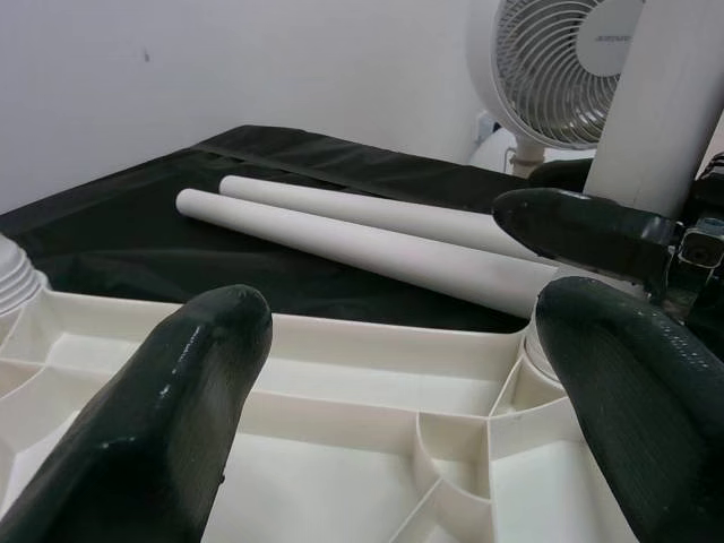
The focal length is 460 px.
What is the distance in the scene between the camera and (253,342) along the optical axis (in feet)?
0.298

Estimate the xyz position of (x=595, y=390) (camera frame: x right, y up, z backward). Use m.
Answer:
(0.041, -0.022, -0.081)

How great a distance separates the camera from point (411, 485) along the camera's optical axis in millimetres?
187

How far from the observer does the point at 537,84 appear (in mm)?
515

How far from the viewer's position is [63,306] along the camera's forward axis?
10.17 inches

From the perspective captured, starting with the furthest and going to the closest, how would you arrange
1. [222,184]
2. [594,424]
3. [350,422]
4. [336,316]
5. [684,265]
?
[222,184] → [336,316] → [350,422] → [684,265] → [594,424]

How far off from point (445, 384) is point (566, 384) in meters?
0.145

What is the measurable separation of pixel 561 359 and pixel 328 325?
0.518 feet

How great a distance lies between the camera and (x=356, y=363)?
0.803 feet

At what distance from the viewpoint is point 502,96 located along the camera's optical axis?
524 mm

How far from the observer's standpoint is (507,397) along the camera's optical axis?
0.713 ft

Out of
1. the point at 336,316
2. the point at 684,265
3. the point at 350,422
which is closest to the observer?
the point at 684,265

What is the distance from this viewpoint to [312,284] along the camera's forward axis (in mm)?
331

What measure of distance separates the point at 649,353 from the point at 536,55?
0.517 m

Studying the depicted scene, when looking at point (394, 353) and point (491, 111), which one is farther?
point (491, 111)

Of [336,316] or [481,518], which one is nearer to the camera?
[481,518]

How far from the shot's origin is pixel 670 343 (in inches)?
2.63

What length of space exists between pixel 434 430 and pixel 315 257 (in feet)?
0.641

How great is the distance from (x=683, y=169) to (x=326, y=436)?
177mm

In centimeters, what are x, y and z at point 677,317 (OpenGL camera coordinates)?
(10.8, -1.8, -15.7)

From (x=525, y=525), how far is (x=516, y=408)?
58 mm

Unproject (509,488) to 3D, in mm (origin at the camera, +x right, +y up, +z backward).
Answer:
(56, -88, -179)
